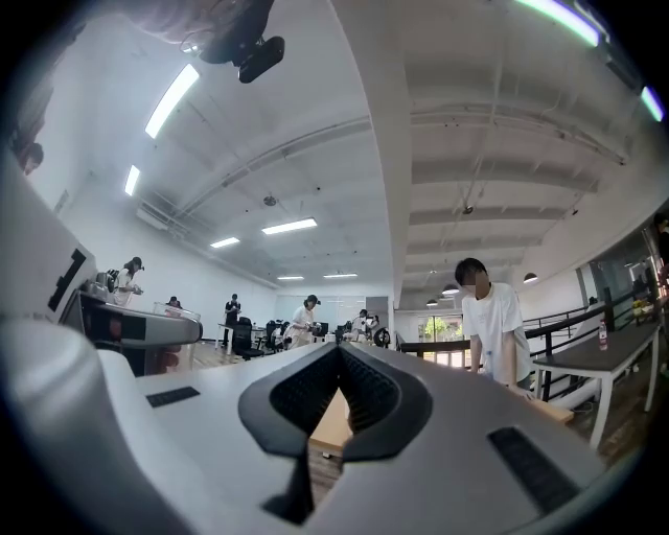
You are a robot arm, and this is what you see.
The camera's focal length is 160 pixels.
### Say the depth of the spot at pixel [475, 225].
Approximately 359.2cm.

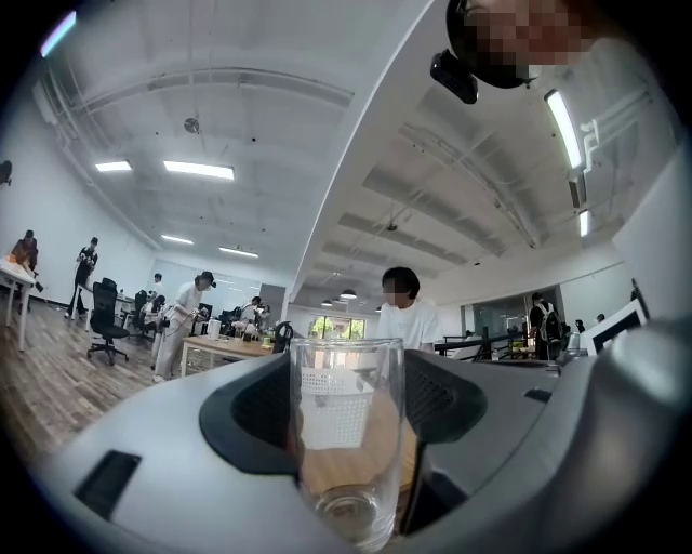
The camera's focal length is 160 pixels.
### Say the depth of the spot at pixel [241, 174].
Approximately 269.0cm.

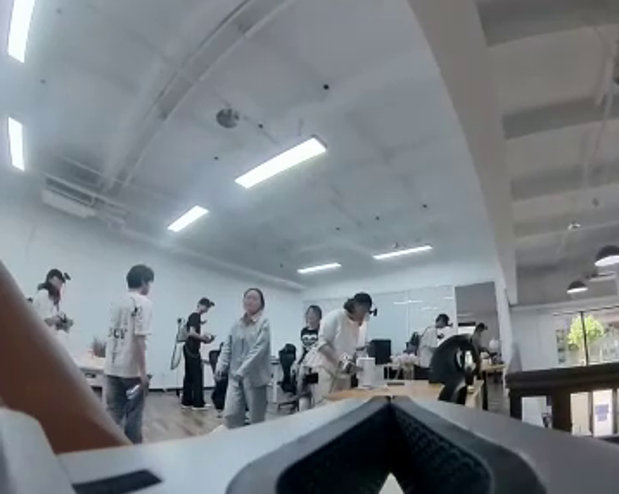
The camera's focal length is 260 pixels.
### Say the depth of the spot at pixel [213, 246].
Approximately 638.1cm.

